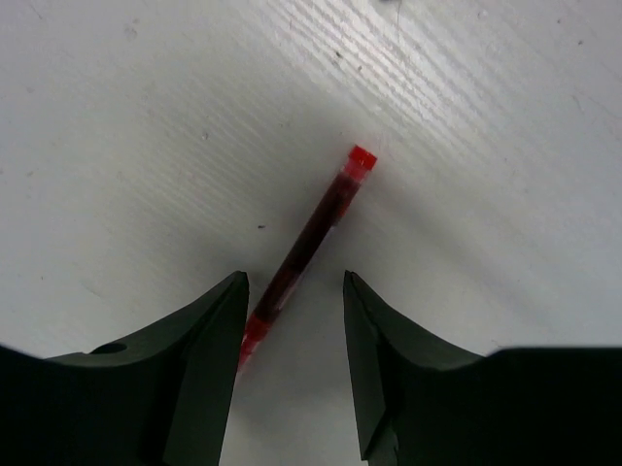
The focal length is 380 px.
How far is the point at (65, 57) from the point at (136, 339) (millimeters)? 109mm
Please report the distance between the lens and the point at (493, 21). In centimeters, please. 12.0cm
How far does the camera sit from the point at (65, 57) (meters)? 0.130m
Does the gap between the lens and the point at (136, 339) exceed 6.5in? no
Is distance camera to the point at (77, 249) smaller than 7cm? no
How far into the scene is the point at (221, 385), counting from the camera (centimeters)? 10.7cm
